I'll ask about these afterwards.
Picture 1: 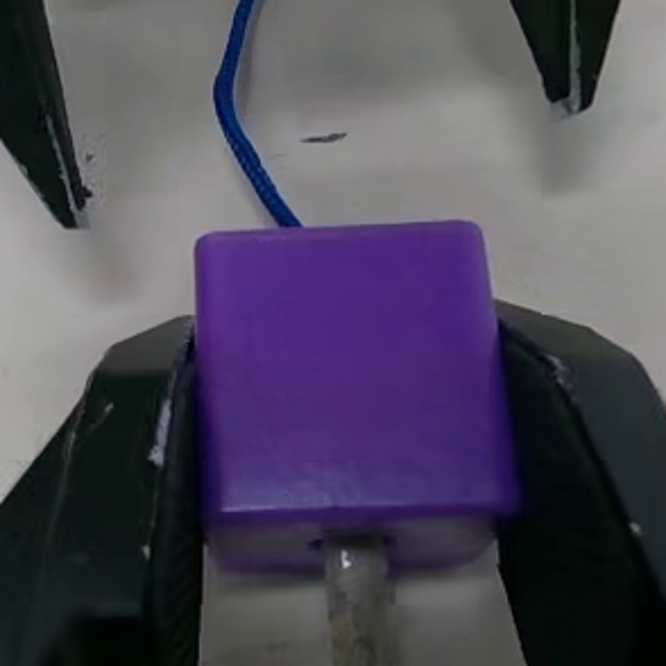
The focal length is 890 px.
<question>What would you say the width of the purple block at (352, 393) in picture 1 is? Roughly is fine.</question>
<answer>Around 3cm, I'd say.</answer>
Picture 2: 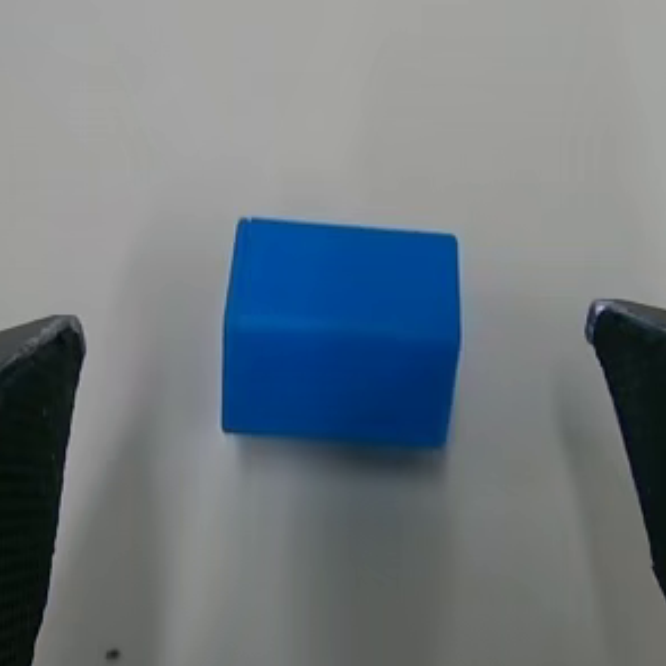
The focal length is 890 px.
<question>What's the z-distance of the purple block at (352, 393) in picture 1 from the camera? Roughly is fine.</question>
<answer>About 8cm.</answer>
